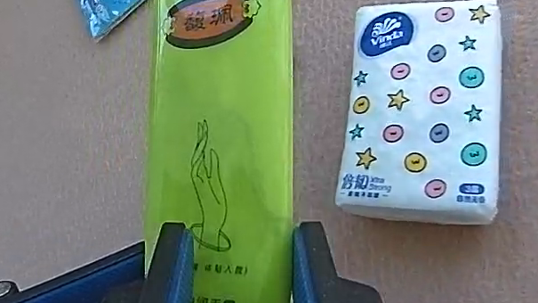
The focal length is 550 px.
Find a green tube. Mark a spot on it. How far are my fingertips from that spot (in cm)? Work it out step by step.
Where the fingertips would meet: at (243, 249), depth ≈ 12.9 cm
Green tube: at (219, 109), depth ≈ 13.4 cm
Forward = object depth - fingertip depth = 13.4 - 12.9 = 0.5 cm
Right of the fingertips ≈ -0.6 cm
Down from the fingertips ≈ -3.4 cm
Distance = √(forward² + right² + down²) = √(0.5² + (-0.6)² + (-3.4)²) = 3.5 cm
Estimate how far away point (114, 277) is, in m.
0.136
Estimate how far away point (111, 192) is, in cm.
26.6
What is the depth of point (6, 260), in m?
0.289
